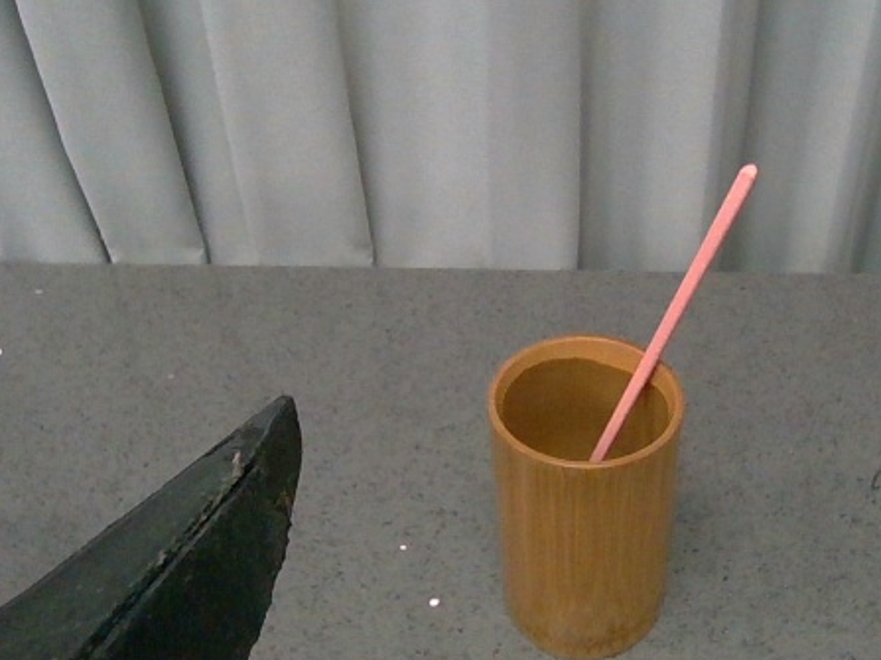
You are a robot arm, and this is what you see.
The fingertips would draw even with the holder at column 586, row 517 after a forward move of 0.14 m.
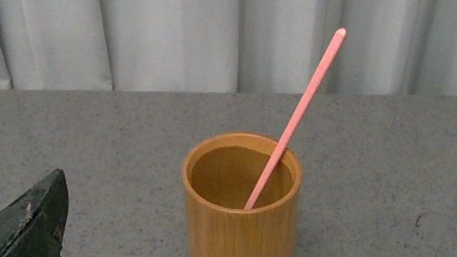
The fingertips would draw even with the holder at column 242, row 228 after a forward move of 0.14 m.
